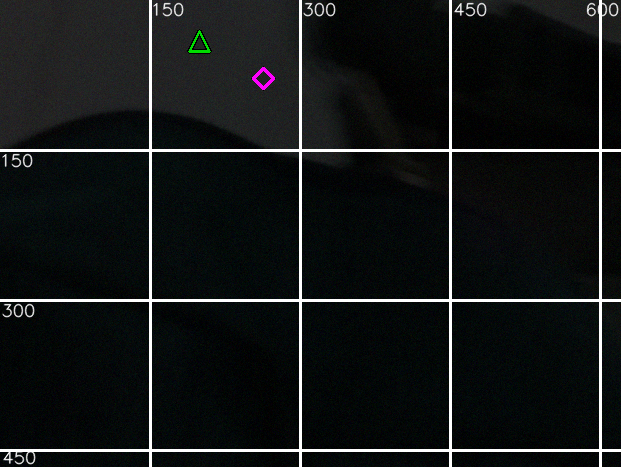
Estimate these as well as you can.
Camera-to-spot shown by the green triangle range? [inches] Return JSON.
{"result_in": 29.5}
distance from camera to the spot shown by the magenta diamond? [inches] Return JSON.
{"result_in": 32.9}
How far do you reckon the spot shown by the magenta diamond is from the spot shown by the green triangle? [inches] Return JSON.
{"result_in": 3.7}
